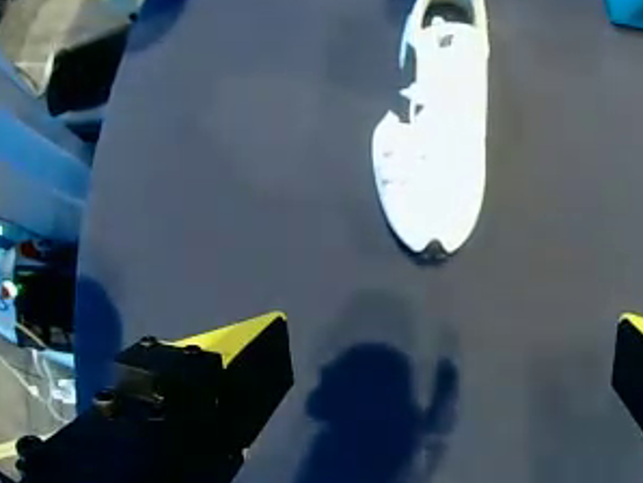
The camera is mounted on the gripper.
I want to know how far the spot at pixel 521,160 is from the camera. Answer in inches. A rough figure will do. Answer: ~17 inches
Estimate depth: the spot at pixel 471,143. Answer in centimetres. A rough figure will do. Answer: ~38 centimetres
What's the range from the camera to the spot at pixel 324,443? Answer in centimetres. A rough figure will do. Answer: ~43 centimetres
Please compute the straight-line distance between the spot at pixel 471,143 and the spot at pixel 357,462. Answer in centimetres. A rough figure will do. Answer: ~33 centimetres
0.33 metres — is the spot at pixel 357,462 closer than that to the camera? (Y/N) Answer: N
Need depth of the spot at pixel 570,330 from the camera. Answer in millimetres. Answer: ~407 millimetres
